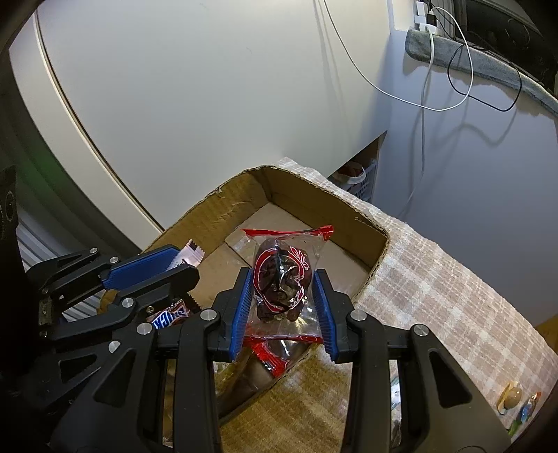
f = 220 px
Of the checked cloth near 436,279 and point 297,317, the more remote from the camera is the checked cloth near 436,279.
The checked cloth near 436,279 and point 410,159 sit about 516 mm from each other.
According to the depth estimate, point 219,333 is 70 mm from the camera.
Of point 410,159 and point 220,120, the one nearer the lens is point 220,120.
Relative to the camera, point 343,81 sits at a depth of 334 mm.
